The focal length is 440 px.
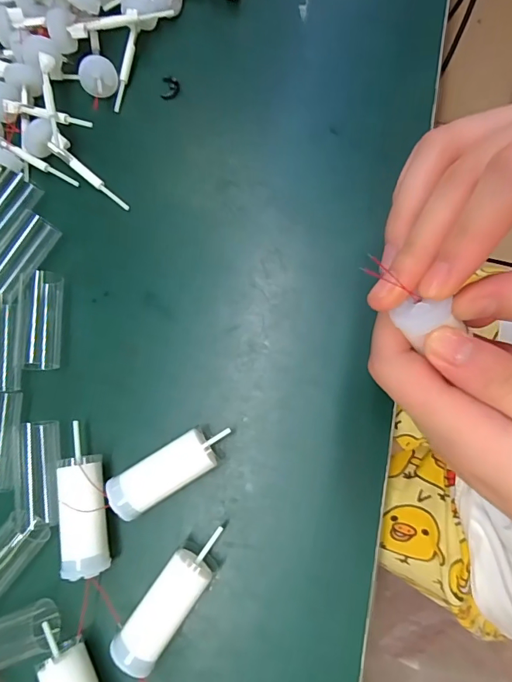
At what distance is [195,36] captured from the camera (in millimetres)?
266

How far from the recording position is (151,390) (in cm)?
22.6

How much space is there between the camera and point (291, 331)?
0.732ft

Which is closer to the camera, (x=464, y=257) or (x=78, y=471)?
(x=464, y=257)

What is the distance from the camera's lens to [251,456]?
21.2 centimetres

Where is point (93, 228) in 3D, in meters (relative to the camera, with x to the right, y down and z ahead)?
(-0.091, -0.063, 0.246)

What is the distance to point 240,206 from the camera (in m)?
0.241

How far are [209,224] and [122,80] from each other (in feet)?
0.343

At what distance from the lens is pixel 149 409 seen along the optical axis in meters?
0.224

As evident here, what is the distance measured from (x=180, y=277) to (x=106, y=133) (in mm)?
99

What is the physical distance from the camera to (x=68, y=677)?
0.188m

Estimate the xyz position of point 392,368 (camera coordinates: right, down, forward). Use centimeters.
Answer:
(5.0, 1.0, 16.0)

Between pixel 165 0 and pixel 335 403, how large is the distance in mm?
250

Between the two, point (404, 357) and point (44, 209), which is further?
point (44, 209)

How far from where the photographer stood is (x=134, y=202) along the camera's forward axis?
0.805 ft

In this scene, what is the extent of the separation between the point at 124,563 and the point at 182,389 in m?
0.087

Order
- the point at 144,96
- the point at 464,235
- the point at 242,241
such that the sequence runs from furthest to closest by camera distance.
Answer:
the point at 144,96 → the point at 242,241 → the point at 464,235

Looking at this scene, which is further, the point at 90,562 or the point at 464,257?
the point at 90,562

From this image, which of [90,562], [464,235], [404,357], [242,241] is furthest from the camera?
[242,241]

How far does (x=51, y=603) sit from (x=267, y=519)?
0.108 meters

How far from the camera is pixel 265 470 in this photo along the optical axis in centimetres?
21.0

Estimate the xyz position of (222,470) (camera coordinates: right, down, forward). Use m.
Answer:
(-0.016, 0.063, 0.213)

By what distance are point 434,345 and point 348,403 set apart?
74mm
